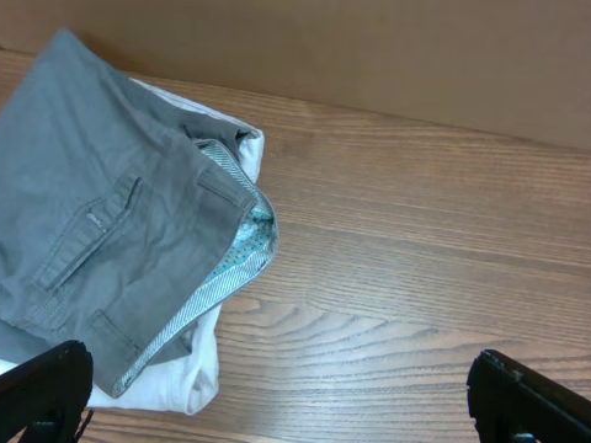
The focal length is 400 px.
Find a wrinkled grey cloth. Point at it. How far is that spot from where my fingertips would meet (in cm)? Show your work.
Where the fingertips would meet: at (279, 364), depth ≈ 9.5 cm
Wrinkled grey cloth: at (69, 247), depth ≈ 31.5 cm
Ahead = object depth - fingertip depth = 31.5 - 9.5 = 22.0 cm
Right of the fingertips ≈ -16.8 cm
Down from the fingertips ≈ -1.4 cm
Distance = sqrt(ahead^2 + right^2 + down^2) = sqrt(22.0^2 + (-16.8)^2 + (-1.4)^2) = 27.7 cm
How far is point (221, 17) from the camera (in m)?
0.387
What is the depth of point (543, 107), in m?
0.445
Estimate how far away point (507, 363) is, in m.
0.082
